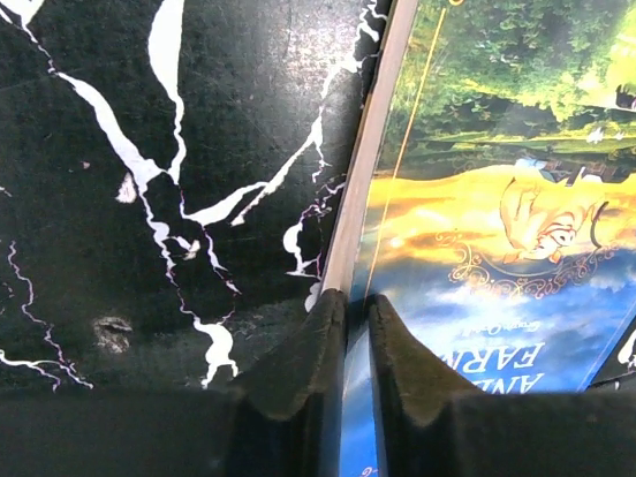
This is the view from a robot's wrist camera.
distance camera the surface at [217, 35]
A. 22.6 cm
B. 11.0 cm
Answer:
B
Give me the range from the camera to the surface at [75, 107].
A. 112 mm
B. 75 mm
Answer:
A
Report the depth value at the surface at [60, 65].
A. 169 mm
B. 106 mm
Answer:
B
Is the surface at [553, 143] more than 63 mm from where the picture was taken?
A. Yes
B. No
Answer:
A
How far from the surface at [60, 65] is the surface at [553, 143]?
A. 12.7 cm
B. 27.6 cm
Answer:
A
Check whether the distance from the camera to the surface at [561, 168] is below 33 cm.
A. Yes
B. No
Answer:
A
